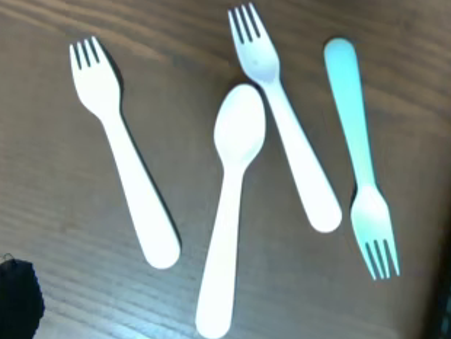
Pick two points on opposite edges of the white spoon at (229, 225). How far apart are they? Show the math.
Actual span ≈ 16.2 cm
Opposite edges: (218, 337), (244, 84)
Span in the image = √((244 − 218)² + (337 − 84)²) = 254 px
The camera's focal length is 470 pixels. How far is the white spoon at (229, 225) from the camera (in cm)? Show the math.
Depth = focal length × actual span ÷ span in the image = 470 × 16.2 ÷ 254 = 30.0 cm
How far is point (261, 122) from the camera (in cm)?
31.3
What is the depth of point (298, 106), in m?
0.323
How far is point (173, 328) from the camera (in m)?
0.295
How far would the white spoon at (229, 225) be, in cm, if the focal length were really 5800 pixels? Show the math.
Depth = focal length × actual span ÷ span in the image = 5800 × 16.2 ÷ 254 = 369.9 cm
